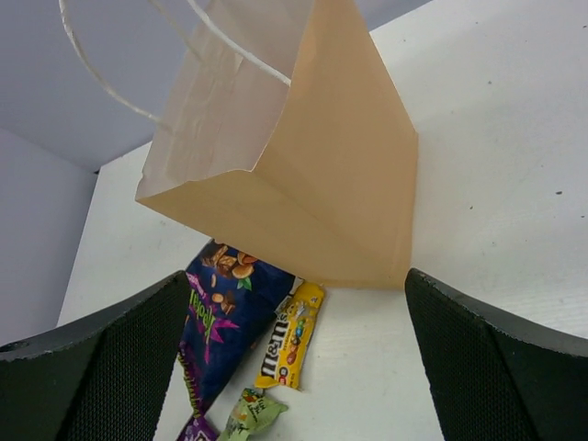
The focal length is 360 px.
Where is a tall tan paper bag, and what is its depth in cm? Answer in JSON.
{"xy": [297, 175], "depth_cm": 22.8}
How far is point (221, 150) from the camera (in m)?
0.329
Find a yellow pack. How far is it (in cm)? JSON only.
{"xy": [295, 323], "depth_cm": 44.0}
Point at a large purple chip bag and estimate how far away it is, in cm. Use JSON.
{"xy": [240, 291], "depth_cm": 43.6}
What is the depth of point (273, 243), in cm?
30.6
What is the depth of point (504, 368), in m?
0.077
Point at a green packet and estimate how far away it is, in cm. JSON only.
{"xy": [255, 411], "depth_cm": 41.1}
